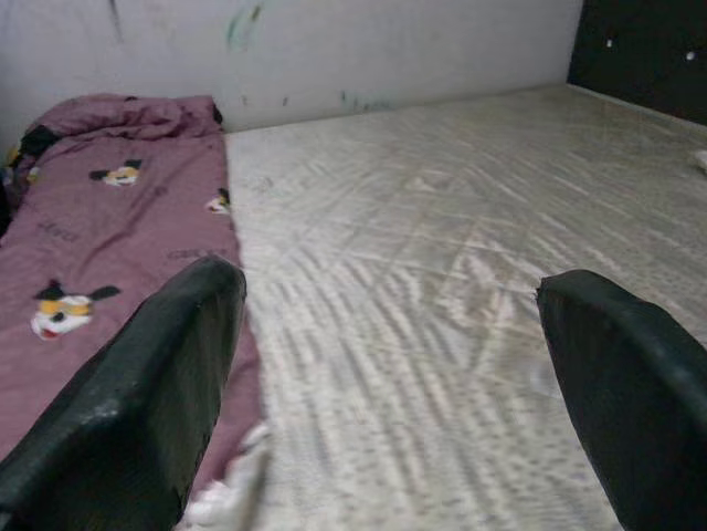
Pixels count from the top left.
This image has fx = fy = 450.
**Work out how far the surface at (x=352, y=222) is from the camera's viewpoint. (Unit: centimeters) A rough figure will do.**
90 centimeters

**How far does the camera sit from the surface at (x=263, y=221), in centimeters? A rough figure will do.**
92 centimeters

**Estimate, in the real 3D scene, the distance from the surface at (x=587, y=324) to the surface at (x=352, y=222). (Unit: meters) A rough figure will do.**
0.82 meters

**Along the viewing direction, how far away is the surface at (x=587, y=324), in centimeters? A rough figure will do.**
8 centimeters

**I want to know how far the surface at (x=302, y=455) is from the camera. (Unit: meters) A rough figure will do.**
0.50 meters

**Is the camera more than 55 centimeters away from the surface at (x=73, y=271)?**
Yes

